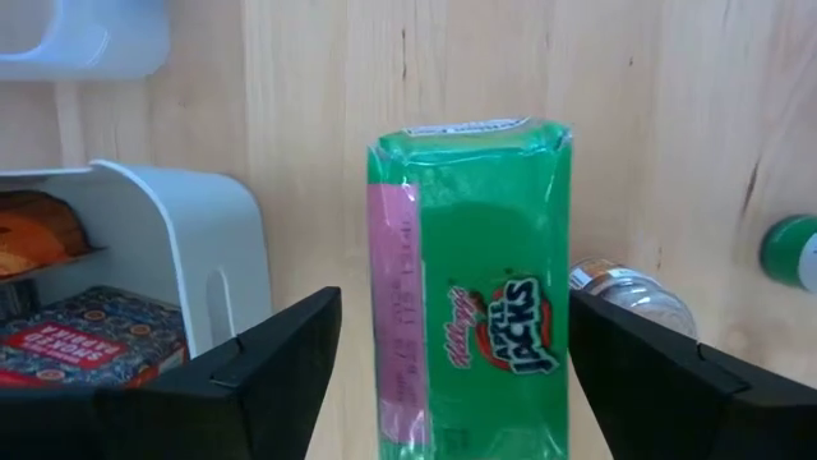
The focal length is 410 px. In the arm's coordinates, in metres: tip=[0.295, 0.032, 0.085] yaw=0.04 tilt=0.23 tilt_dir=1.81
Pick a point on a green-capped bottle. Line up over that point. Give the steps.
Green-capped bottle: pixel (789, 242)
Spot straight below the gripper: (450, 306)
Offset right in the image: about 0.153 m
Offset up in the image: about 0.005 m
Image right, in the arm's axes = (cos(yaw), sin(yaw)) = (cos(0.04), sin(0.04)) = (0.999, 0.040)
Image up, in the arm's axes = (-sin(yaw), cos(yaw)) = (-0.040, 0.999)
Move = offset right * image right + offset up * image up = 0.153 * (0.999, 0.040) + 0.005 * (-0.040, 0.999) = (0.153, 0.011) m
New position = tip + move = (0.295, 0.032) + (0.153, 0.011) = (0.448, 0.043) m
Distance to move = sqrt(0.153^2 + 0.011^2) = 0.153 m
Lined up before the move (within 0.02 m)? 0.153 >= 0.02, so no
